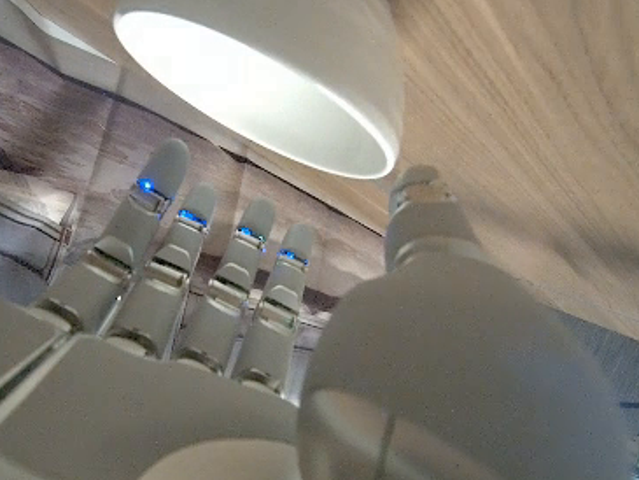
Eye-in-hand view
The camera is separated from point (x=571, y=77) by 19.5 cm.
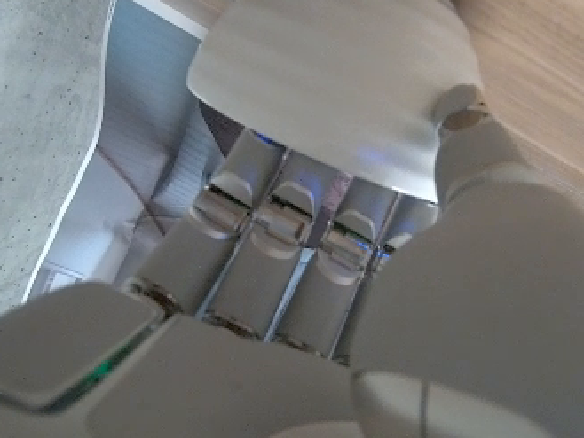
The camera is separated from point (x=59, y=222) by 53.9 cm.
